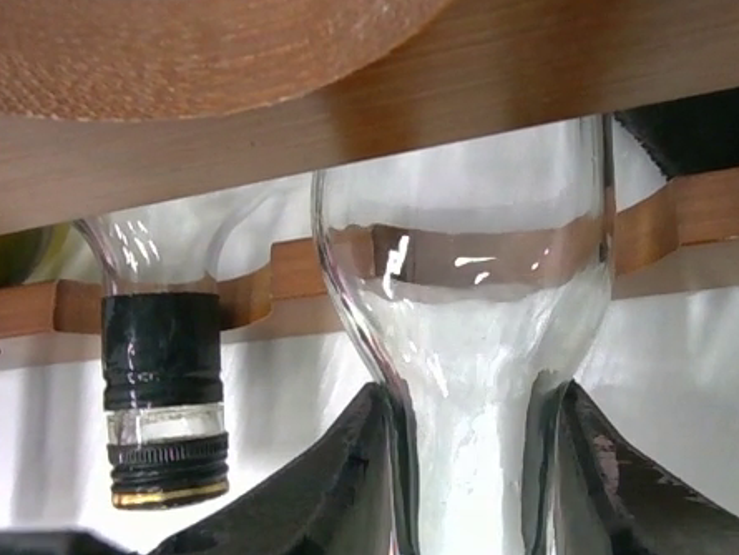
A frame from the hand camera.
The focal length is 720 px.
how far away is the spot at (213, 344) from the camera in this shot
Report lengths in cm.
about 19.7 centimetres

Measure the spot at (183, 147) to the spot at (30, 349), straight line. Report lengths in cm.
about 17.9 centimetres

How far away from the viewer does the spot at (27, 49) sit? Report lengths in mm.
about 80 millimetres

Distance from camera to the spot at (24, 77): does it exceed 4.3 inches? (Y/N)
N

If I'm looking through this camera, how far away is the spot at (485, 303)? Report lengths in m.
about 0.122 metres

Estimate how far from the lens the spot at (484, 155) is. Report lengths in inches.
about 4.6 inches

